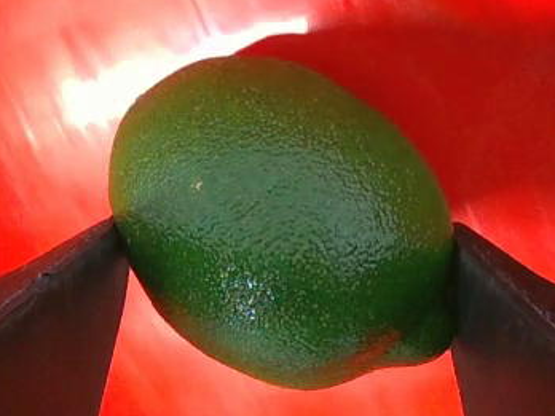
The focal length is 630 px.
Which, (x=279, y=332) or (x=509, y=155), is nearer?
(x=279, y=332)

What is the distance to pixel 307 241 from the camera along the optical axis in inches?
4.53

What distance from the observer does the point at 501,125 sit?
0.16 m

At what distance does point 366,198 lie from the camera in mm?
117

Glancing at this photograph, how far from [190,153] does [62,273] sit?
33 millimetres

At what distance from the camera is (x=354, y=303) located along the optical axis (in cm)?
11.6

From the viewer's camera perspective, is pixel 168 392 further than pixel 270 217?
Yes

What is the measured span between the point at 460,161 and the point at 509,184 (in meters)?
0.01

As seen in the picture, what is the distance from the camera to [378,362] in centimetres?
12.6

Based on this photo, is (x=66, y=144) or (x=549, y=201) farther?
(x=66, y=144)

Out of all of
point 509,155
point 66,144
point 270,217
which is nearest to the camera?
point 270,217

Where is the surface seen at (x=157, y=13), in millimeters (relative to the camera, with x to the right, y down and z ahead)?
(-33, -53, 169)

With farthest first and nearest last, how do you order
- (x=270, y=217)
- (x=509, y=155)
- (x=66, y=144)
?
(x=66, y=144) → (x=509, y=155) → (x=270, y=217)

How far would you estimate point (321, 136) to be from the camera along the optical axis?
0.390 ft

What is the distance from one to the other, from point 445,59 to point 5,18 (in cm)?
12.7

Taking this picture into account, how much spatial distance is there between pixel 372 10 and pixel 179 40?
5.4cm

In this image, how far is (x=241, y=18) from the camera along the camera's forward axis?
0.537 ft

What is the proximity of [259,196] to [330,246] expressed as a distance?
1.6 cm

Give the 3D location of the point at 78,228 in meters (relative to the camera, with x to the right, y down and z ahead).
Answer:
(-0.064, 0.006, 0.205)

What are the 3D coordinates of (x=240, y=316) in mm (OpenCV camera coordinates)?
(-7, 20, 119)

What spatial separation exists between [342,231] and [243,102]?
32 millimetres

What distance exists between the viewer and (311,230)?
115 mm

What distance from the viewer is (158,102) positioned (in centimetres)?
13.1
